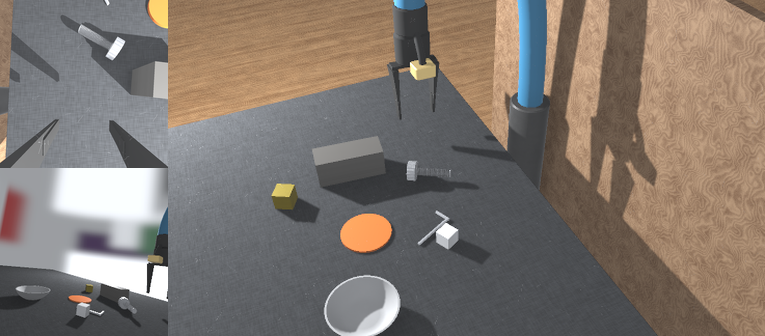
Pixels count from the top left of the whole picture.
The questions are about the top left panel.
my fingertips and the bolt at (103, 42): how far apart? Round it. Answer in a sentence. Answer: The distance from the fingertips to the bolt at (103, 42) is 14 centimetres.
